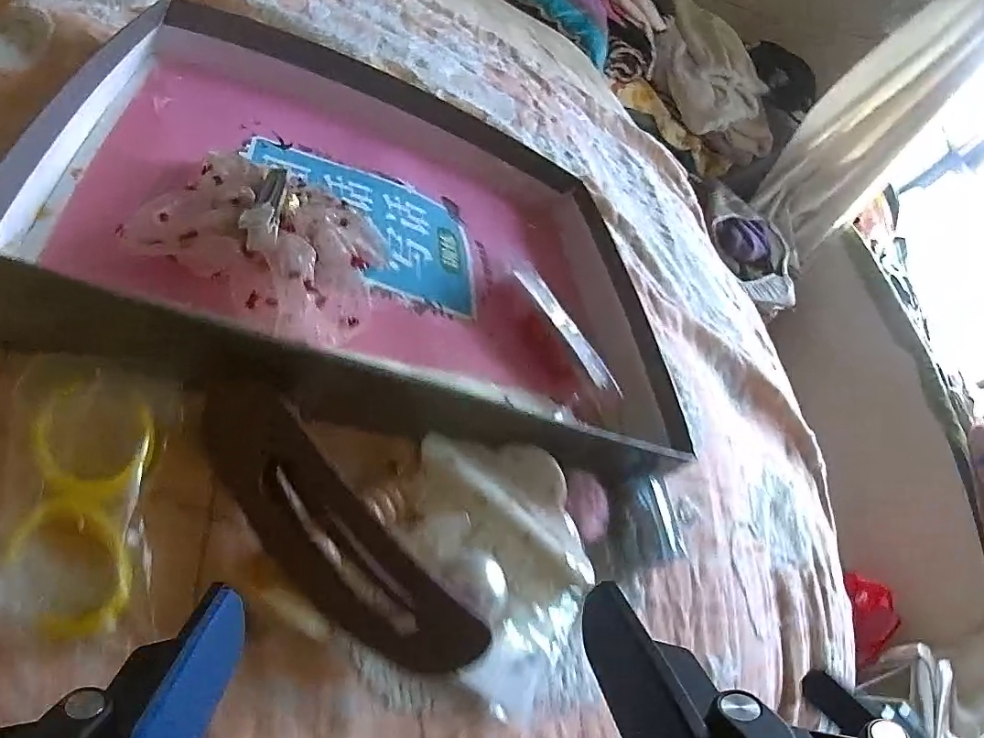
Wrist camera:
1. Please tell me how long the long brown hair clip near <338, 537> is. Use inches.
Roughly 4.3 in.
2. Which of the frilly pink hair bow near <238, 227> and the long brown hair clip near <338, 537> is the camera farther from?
It would be the frilly pink hair bow.
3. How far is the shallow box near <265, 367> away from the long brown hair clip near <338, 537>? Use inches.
I get 2.1 in.
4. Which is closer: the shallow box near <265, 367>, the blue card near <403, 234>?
The shallow box, I think.
